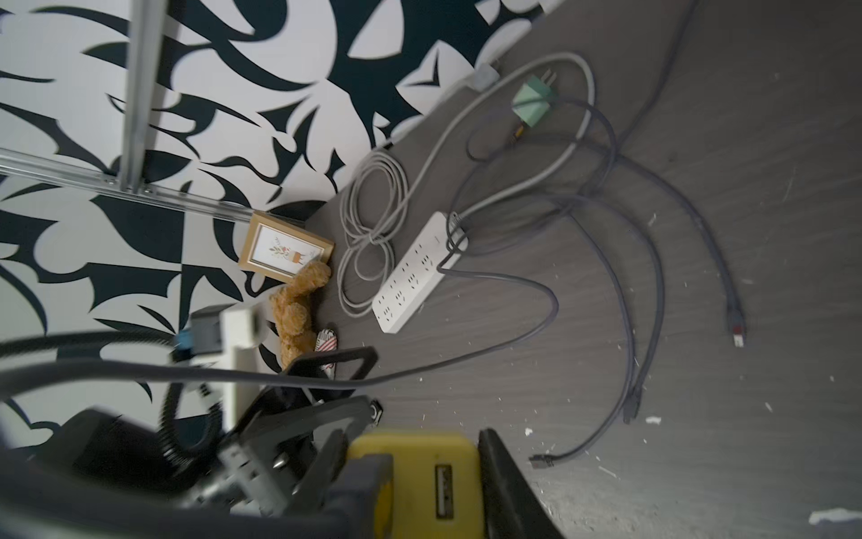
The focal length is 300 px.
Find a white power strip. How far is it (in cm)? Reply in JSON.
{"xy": [411, 281], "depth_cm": 52.2}
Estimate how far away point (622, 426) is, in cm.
32.0
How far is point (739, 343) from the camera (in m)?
0.265
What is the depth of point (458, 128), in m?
0.519
